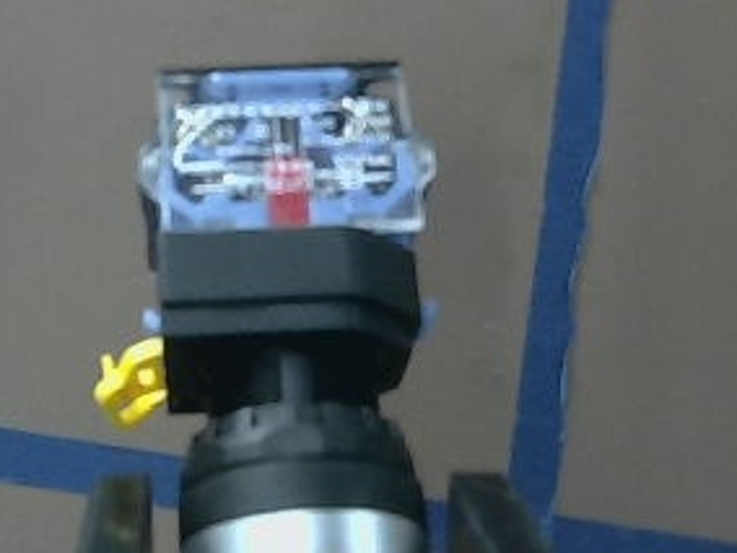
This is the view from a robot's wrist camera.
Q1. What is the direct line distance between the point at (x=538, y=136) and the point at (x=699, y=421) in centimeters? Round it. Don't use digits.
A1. Six centimetres

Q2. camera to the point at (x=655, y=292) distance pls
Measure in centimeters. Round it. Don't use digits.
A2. Twenty-four centimetres

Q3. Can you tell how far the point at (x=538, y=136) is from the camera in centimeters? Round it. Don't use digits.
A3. Twenty-four centimetres

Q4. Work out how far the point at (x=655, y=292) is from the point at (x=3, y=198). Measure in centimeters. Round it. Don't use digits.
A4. Thirteen centimetres

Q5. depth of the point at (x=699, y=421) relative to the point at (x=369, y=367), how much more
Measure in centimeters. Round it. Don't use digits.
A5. Ten centimetres

